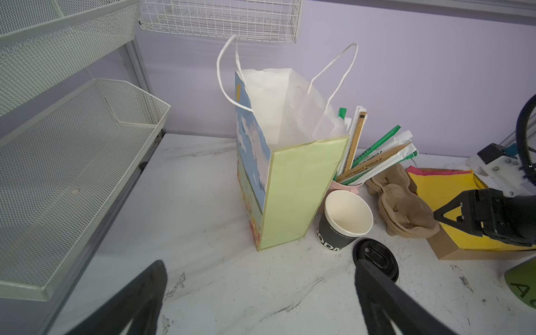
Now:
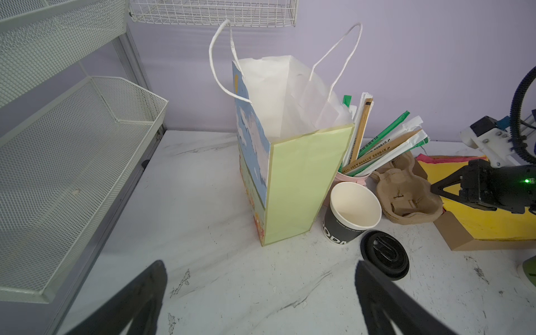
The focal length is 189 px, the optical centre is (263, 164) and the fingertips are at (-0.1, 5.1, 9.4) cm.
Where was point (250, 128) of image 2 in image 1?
[250, 135]
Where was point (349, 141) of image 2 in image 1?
[344, 151]
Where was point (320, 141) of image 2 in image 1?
[317, 151]
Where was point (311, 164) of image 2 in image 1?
[308, 172]
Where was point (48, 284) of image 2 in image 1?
[50, 280]
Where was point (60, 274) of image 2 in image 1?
[61, 271]
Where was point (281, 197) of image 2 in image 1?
[279, 203]
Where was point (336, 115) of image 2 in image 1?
[332, 126]
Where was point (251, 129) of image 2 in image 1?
[251, 137]
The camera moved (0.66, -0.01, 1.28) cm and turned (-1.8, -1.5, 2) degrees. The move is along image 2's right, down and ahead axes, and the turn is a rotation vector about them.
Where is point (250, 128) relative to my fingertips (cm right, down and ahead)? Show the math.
In image 1: (250, 135)
Lens distortion: small
Without the rotation = (250, 135) rotated by (1.8, 1.5, -2) degrees = (254, 129)
Parallax in x = 254 - 250 = 4 px, too small to triangulate
Depth by eye ~ 27.8 cm
Right of the camera ~ -1.9 cm
Down from the camera ~ -5.0 cm
From the fingertips = (right, down, depth) - fingertips = (-1.9, -5.0, 27.8) - (-0.1, 5.1, 9.4) = (-1.8, -10.1, 18.4) cm
Between the fingers? no
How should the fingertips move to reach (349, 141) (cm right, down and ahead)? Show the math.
In image 1: (344, 151)
Lens distortion: small
Without the rotation = (344, 151) rotated by (1.8, 1.5, -2) degrees = (350, 142)
Parallax in x = 350 - 349 = 1 px, too small to triangulate
Depth by eye ~ 23.5 cm
Right of the camera = (x - centre x) * depth / focal length = (349 - 263) * 23.5 / 189 = 10.7 cm
Down from the camera = (y - centre y) * depth / focal length = (141 - 164) * 23.5 / 189 = -2.9 cm
From the fingertips = (right, down, depth) - fingertips = (10.7, -2.9, 23.5) - (-0.1, 5.1, 9.4) = (10.8, -8.0, 14.1) cm
Between the fingers? no
